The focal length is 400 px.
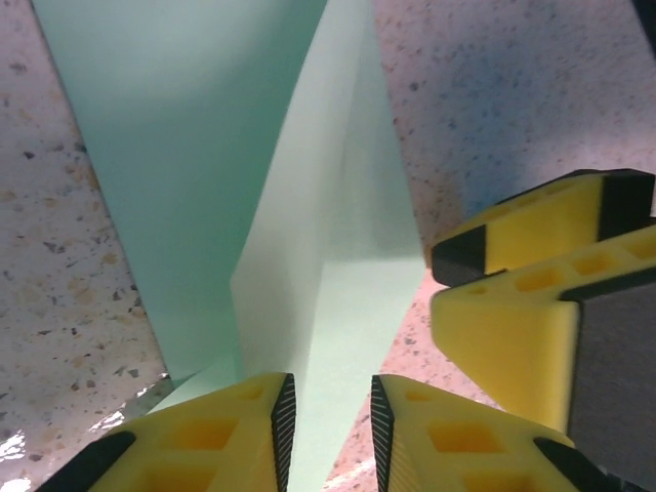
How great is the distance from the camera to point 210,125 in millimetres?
108

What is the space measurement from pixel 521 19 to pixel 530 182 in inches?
2.86

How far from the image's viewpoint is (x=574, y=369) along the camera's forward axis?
80 millimetres

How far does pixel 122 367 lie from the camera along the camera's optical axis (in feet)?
0.339

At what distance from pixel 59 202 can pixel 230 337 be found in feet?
0.187

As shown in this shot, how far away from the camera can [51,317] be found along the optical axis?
9.4 cm

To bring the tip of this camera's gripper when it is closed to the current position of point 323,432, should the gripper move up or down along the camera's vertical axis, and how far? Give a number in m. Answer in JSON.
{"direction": "down", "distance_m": 0.033}

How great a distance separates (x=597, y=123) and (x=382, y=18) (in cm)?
15.9

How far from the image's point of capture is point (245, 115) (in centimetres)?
11.3

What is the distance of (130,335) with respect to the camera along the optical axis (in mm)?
104

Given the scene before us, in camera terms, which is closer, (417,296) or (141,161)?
(141,161)

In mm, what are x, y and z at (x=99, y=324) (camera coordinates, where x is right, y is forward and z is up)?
(-57, 99, -20)

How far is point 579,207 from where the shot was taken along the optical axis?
5.36 inches

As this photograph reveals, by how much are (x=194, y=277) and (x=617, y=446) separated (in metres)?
0.106

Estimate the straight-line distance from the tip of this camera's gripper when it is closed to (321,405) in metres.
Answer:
0.053

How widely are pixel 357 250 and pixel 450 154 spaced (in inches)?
2.28

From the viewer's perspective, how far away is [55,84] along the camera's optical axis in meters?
0.088

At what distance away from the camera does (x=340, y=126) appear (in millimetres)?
130

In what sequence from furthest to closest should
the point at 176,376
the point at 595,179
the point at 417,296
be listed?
the point at 417,296 > the point at 595,179 > the point at 176,376

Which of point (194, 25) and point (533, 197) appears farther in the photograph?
point (533, 197)

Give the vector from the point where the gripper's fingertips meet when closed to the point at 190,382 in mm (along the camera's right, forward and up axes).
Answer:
(-41, 21, -5)

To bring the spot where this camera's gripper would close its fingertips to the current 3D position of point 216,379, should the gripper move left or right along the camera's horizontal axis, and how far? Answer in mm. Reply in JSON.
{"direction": "left", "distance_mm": 34}

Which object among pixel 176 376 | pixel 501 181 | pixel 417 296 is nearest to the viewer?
pixel 176 376

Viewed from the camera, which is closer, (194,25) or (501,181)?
(194,25)

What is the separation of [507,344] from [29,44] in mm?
124

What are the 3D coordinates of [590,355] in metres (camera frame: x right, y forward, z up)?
(0.052, 0.079, -0.022)

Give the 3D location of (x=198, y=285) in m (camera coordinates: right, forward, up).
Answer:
(-0.036, 0.112, -0.011)
